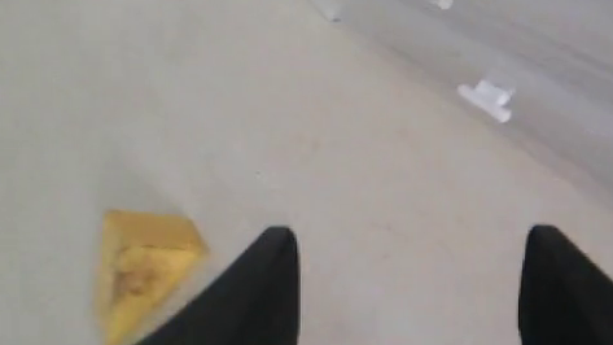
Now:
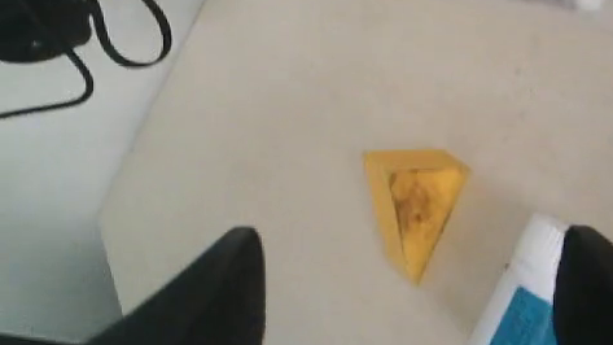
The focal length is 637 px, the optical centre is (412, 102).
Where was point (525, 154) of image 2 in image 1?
hidden
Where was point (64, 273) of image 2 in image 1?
out of view
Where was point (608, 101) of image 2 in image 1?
[344, 237]
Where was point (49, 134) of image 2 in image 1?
out of view
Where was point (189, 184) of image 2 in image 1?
out of view
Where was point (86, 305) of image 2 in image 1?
out of view
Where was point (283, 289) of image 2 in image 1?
out of view
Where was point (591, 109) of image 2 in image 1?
[329, 238]
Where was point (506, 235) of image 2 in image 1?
hidden
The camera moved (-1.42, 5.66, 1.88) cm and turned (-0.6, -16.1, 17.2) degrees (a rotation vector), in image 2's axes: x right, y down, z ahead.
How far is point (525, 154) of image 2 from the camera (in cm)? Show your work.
In image 1: hidden, so can't triangulate
Depth ≈ 31.6 cm
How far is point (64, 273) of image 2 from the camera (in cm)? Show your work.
In image 1: out of view, so can't triangulate
Depth ≈ 94.4 cm
